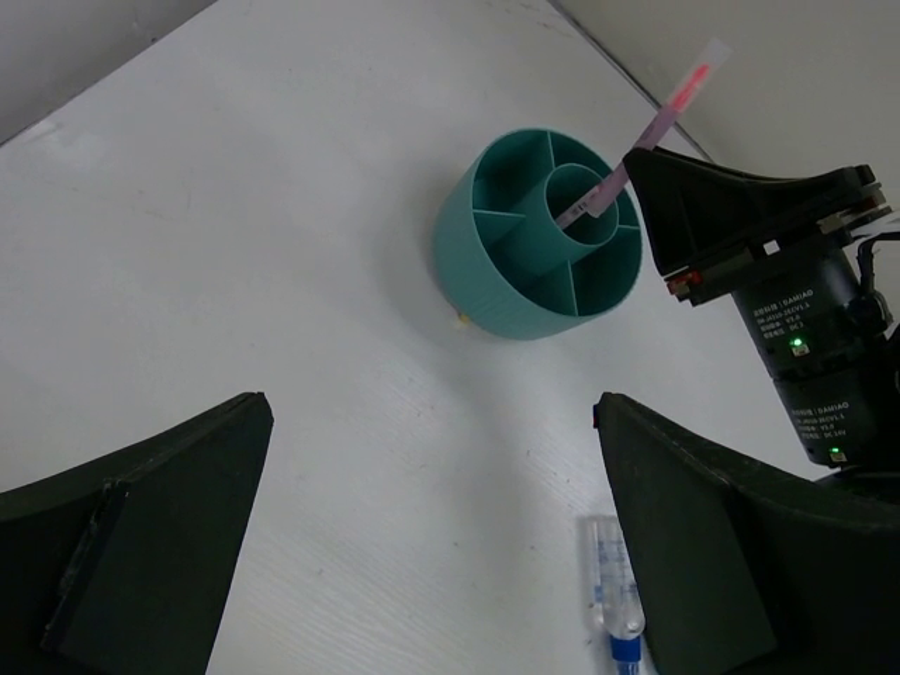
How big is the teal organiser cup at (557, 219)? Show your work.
Actual size ~ 16.4 cm
Edge pixels: (475, 323), (603, 162)
Size in pixels = sqrt((603 - 475)**2 + (323 - 162)**2) = 206 px
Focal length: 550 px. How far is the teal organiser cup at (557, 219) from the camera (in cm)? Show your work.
Distance from the camera = focal length * actual size / size in pixels = 550 * 16.4 / 206 = 43.8 cm
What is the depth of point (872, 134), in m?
0.549
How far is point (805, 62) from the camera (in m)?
0.534
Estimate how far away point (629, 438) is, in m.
0.126
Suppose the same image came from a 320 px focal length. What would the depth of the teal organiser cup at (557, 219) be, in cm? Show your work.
Distance from the camera = focal length * actual size / size in pixels = 320 * 16.4 / 206 = 25.5 cm
